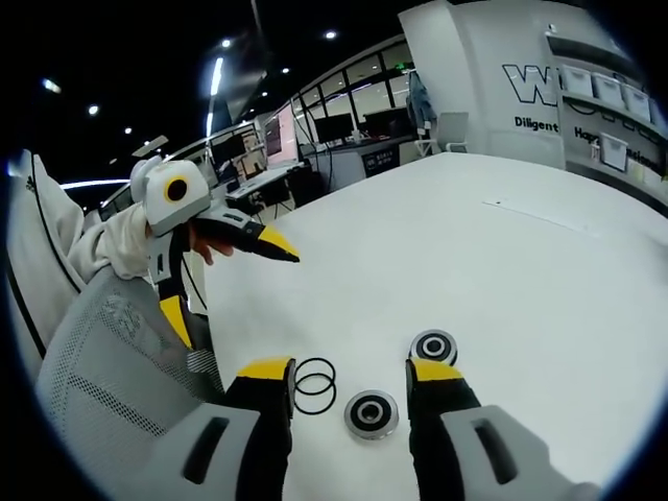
the point at 362,92 depth from viewpoint: 3.25 m
depth at the point at 219,220: 0.21 m
depth order the point at 455,95 vs the point at 334,142 - farther: the point at 334,142
